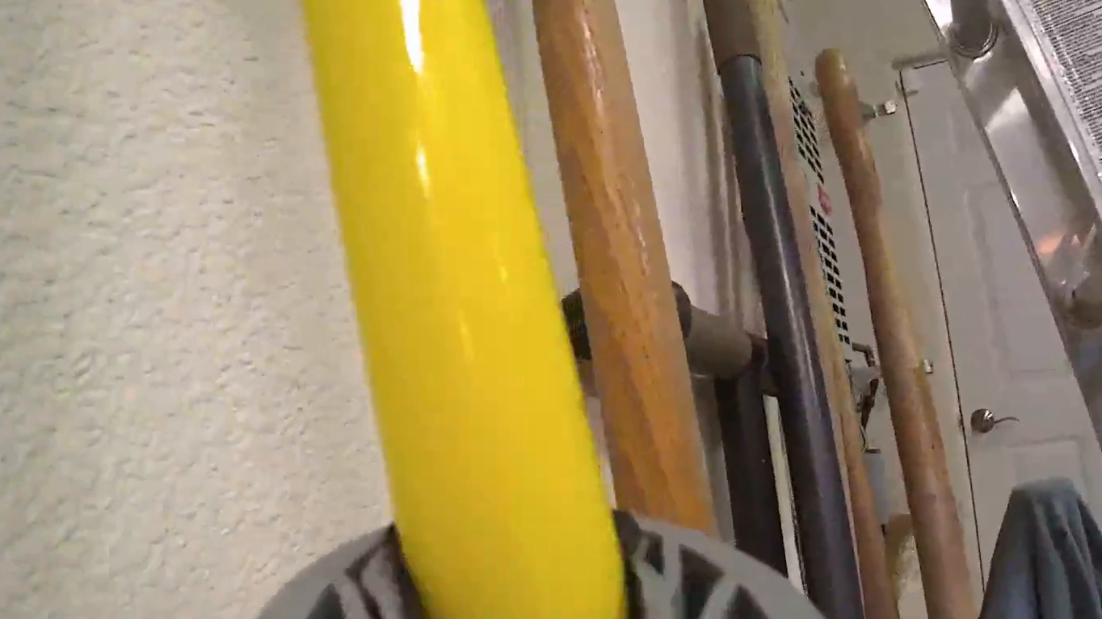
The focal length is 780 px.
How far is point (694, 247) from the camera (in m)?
0.550
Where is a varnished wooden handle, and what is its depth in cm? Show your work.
Position in the image: (609, 195)
Edge pixels: (577, 263), (663, 247)
Size in the image = √((663 − 577)² + (263 − 247)²) = 87 px
True size ≈ 3.3 cm
Distance = focal length × true size ÷ size in the image = 780 × 3.3 ÷ 87 = 29.6 cm
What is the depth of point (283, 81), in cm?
22.1
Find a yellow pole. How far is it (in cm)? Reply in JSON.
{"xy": [502, 512], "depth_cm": 9.7}
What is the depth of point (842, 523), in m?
0.449
